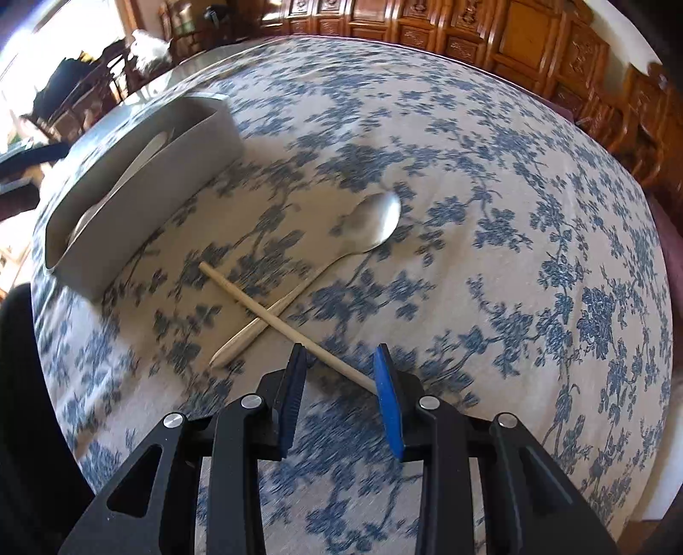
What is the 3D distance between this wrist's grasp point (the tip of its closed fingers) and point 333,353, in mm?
6

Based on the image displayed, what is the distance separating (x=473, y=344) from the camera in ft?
0.423

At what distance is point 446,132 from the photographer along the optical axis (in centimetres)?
21.5

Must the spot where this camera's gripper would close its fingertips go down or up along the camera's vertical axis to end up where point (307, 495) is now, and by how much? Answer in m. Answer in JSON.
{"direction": "down", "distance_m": 0.065}

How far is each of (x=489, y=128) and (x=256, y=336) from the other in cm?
31.6

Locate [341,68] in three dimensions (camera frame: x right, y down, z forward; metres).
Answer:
(0.002, -0.350, 0.309)

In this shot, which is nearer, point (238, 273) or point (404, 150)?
point (238, 273)

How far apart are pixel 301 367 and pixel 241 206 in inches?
5.10

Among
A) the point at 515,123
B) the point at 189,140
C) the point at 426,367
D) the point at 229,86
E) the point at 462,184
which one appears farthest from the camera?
the point at 229,86

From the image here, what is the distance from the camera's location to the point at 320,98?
9.93 inches

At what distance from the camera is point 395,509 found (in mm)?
94

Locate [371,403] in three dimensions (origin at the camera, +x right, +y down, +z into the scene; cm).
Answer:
(1.5, 5.6, 11.9)

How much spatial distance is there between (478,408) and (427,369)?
3.7 centimetres

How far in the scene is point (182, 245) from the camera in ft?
0.541

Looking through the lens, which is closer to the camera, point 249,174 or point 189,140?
point 189,140

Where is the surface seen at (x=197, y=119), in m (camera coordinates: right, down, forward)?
(-0.153, -0.182, 0.209)

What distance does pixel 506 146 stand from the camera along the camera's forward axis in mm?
212

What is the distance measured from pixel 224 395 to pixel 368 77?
16.09 inches

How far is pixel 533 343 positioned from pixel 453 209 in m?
0.106

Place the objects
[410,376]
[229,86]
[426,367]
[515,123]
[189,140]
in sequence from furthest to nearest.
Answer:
[229,86] → [515,123] → [189,140] → [426,367] → [410,376]

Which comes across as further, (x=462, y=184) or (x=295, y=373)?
(x=462, y=184)

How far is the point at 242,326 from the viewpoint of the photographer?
13.8cm

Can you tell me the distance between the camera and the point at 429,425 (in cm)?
6.9

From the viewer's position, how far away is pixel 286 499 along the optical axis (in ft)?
0.320

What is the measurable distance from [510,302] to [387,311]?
8.0 centimetres

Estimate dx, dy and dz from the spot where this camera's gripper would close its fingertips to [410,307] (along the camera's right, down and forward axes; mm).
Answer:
(37, -26, 11)

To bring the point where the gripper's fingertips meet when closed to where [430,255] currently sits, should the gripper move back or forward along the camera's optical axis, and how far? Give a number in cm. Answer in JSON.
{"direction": "forward", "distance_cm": 2.4}
